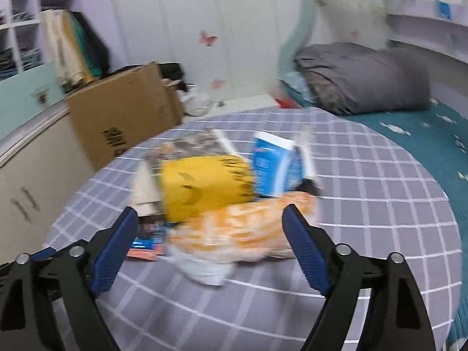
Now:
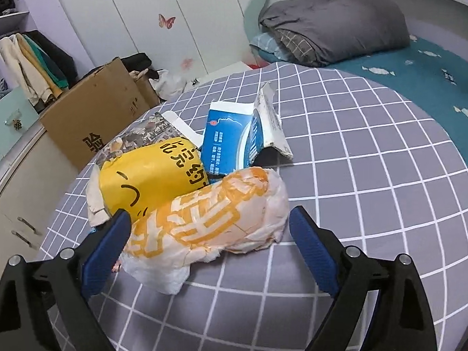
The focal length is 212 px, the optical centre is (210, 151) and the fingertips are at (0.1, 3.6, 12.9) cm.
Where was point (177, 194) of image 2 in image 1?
[230, 202]
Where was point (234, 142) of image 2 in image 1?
[275, 170]
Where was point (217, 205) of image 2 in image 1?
[273, 216]
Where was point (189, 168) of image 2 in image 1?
[243, 183]
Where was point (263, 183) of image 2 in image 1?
[310, 205]
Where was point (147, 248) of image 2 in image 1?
[203, 242]
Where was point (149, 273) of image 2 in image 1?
[196, 265]
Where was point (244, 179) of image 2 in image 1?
[296, 199]
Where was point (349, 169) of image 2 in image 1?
[363, 208]
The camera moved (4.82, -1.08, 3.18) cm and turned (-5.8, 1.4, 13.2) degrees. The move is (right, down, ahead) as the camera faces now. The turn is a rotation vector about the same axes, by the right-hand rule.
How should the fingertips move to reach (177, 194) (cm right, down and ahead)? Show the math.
In image 1: (230, 202)
Lens distortion: small
Corrected for the turn = (230, 202) rotated by (5.8, -1.4, -13.2) degrees = (233, 175)
Shift in x = 233 − 177 = 56 px
Pixels from centre = 233 − 210 = 23 px
Depth = (focal length × move right − pixels from centre × move ahead) ÷ shift = (212 × 4.82 − 23 × 3.18) ÷ 56 = (1021.84 − 73.14) ÷ 56 = 948.7 ÷ 56 = 16.9 cm
Right of the camera = (x − centre x) × depth ÷ focal length = (177 − 210) × 16.9 ÷ 212 = -2.6 cm
Down from the camera = (y − centre y) × depth ÷ focal length = (194 − 151) × 16.9 ÷ 212 = 3.4 cm
From the fingertips = (right, down, depth) − fingertips = (-2.6, 3.4, 16.9) − (0.1, 3.6, 12.9) = (-2.7, -0.2, 4.0) cm
Between the fingers? no
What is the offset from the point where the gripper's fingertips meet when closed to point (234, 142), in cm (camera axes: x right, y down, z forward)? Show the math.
In image 1: (275, 170)
Lens distortion: small
Corrected for the turn = (275, 170) rotated by (5.8, -1.4, -13.2) degrees = (270, 134)
Shift in x = 270 − 234 = 36 px
Pixels from centre = 270 − 210 = 60 px
Depth = (focal length × move right − pixels from centre × move ahead) ÷ shift = (212 × 4.82 − 60 × 3.18) ÷ 36 = (1021.84 − 190.8) ÷ 36 = 831.04 ÷ 36 = 23.1 cm
Right of the camera = (x − centre x) × depth ÷ focal length = (234 − 210) × 23.1 ÷ 212 = 2.6 cm
Down from the camera = (y − centre y) × depth ÷ focal length = (142 − 151) × 23.1 ÷ 212 = -1.0 cm
From the fingertips = (right, down, depth) − fingertips = (2.6, -1.0, 23.1) − (0.1, 3.6, 12.9) = (2.5, -4.6, 10.2) cm
Between the fingers? no
